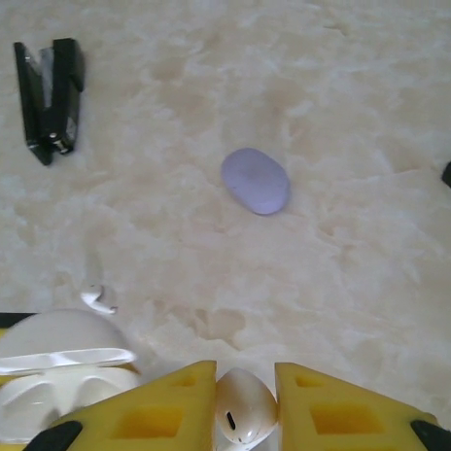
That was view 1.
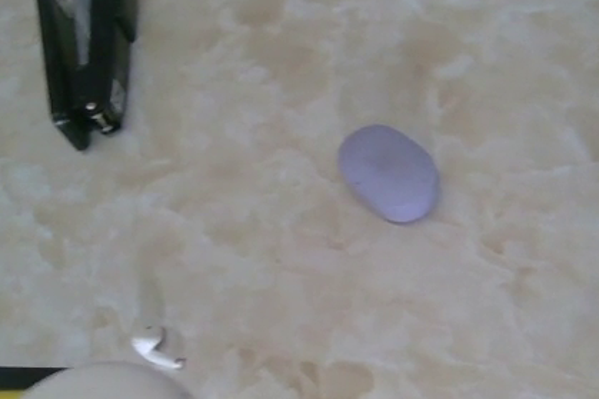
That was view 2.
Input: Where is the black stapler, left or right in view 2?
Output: Left
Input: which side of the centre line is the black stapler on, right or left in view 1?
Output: Left
